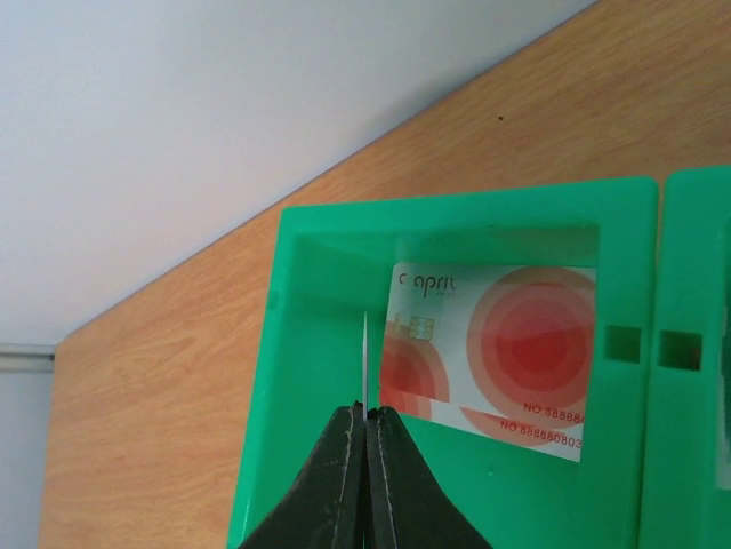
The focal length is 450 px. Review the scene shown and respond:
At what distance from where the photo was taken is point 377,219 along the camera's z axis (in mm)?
137

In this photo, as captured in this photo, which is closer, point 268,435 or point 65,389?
point 268,435

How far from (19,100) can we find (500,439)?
0.240 meters

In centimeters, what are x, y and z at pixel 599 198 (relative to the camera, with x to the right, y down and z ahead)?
(5.1, -1.6, 9.6)

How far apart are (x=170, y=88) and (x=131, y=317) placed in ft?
0.924

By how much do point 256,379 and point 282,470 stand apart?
0.034 m

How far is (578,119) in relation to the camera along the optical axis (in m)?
0.179

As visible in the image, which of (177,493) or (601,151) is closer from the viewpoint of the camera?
(601,151)

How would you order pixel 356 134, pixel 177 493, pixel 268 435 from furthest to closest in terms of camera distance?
pixel 177 493, pixel 356 134, pixel 268 435

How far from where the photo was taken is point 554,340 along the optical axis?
5.85 inches

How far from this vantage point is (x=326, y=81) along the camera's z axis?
20.8 centimetres

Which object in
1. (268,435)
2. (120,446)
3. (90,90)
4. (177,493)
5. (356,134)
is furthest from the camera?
(120,446)

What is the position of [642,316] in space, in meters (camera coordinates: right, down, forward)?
(0.054, 0.009, 0.086)

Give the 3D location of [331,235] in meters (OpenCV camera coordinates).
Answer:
(-0.010, -0.012, 0.152)

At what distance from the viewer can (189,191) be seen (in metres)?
0.276

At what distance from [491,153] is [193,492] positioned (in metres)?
0.287

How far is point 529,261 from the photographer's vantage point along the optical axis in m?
0.153

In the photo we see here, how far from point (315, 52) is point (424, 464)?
176 mm

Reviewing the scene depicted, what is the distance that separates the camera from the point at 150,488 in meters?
0.342

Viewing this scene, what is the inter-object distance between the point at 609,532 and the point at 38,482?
2.199 ft

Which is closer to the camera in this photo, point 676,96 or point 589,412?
point 589,412

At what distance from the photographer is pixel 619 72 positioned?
0.172m

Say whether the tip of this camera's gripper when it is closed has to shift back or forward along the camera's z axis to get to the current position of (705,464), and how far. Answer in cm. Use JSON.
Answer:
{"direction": "back", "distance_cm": 1.9}

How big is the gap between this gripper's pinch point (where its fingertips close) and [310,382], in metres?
0.076

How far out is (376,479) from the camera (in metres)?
0.068

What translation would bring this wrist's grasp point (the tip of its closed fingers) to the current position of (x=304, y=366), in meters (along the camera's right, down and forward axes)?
(-0.022, 0.001, 0.071)

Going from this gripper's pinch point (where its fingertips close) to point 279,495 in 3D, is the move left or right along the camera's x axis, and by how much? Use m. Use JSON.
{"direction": "left", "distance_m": 0.030}
